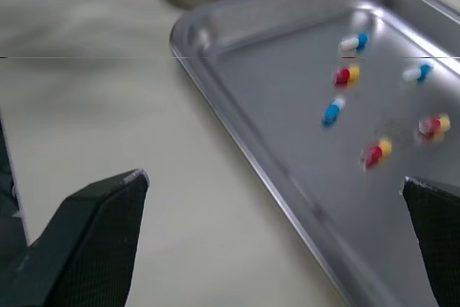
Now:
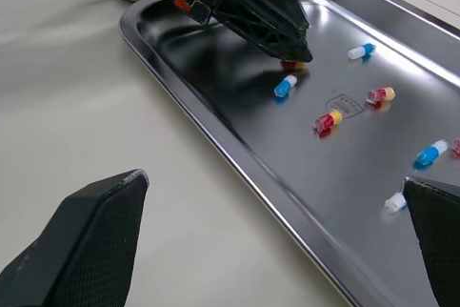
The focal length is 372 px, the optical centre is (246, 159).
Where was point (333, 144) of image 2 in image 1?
[379, 176]
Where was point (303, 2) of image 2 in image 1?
[357, 12]
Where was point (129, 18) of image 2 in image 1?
[181, 26]
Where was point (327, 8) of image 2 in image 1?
[382, 20]
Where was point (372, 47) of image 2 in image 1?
[429, 68]
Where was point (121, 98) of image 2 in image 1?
[169, 114]
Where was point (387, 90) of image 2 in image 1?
[442, 120]
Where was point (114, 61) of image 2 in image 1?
[164, 73]
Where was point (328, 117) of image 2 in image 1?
[376, 149]
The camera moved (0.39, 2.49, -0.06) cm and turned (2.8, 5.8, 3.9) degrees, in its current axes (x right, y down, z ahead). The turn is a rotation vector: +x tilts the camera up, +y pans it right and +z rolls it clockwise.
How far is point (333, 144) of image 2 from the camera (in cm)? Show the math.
Match in image 1: (379, 176)
Lens distortion: small
With the camera's turn undone = (379, 176) rotated by (-2.8, -5.8, -3.9) degrees = (340, 186)
Shift in y = 186 - 144 = 42 px
Pixels from centre = 186 - 159 = 27 px
Depth = (focal length × move down - pixels from centre × move ahead) / shift = (372 × 2.49 - 27 × (-0.06)) / 42 = (926.28 - (-1.62)) / 42 = 927.9 / 42 = 22.1 cm
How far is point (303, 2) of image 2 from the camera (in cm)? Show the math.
Match in image 1: (357, 12)
Lens distortion: small
With the camera's turn undone = (357, 12) rotated by (-2.8, -5.8, -3.9) degrees = (306, 30)
Shift in y = 30 - 2 = 28 px
Pixels from centre = 30 - 159 = -129 px
Depth = (focal length × move down - pixels from centre × move ahead) / shift = (372 × 2.49 - (-129) × (-0.06)) / 28 = (926.28 - 7.74) / 28 = 918.54 / 28 = 32.8 cm
